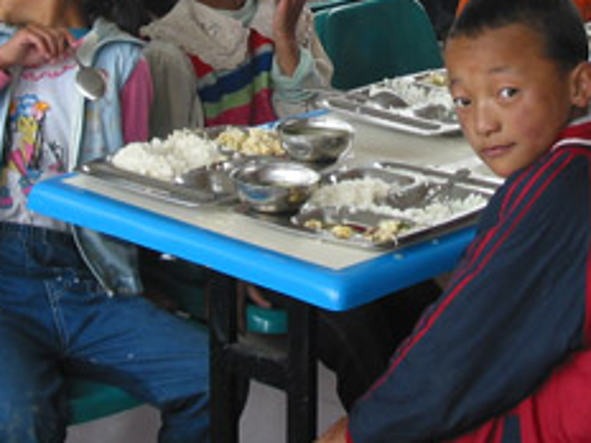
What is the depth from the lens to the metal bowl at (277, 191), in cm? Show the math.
Edge pixels: (233, 179), (321, 179)
Physical span across the view ≈ 13.5 cm
Span in the image = 321 - 233 = 88 px
Focal length ≈ 1770 px
Depth = focal length × physical span / span in the image = 1770 × 13.5 / 88 = 271.5 cm
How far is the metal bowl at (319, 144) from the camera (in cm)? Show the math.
Edge pixels: (277, 135), (353, 135)
Physical span across the view ≈ 12.8 cm
Span in the image = 353 - 277 = 76 px
Depth = focal length × physical span / span in the image = 1770 × 12.8 / 76 = 298.1 cm
